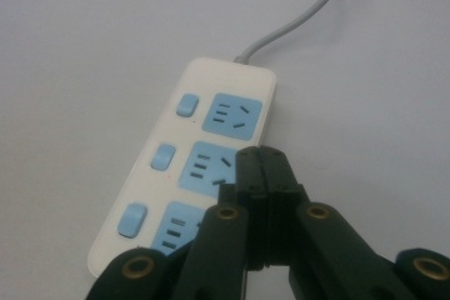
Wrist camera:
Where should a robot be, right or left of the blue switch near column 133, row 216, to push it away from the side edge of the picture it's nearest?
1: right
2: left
2
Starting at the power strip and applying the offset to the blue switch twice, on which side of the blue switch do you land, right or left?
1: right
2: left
2
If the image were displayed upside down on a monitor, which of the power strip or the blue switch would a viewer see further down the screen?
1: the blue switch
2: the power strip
2
